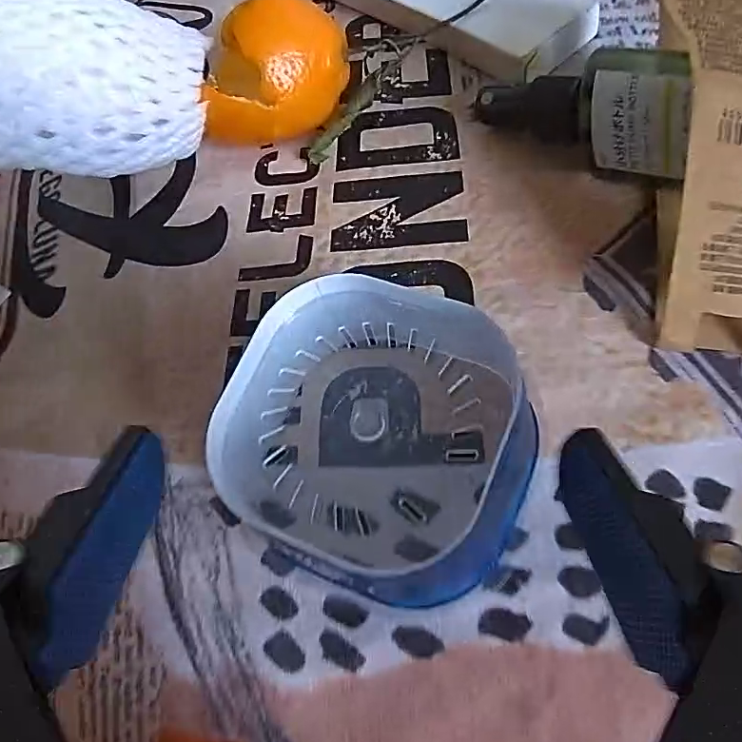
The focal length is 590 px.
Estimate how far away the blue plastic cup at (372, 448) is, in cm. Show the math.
Real span ≈ 7.0 cm
Opposite edges: (316, 574), (441, 295)
Span in the image = √((441 - 316)² + (574 - 295)²) = 306 px
Depth = focal length × real span / span in the image = 590 × 7.0 / 306 = 13.5 cm
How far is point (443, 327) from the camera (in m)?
0.136
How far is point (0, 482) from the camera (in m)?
0.149
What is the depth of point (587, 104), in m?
0.150
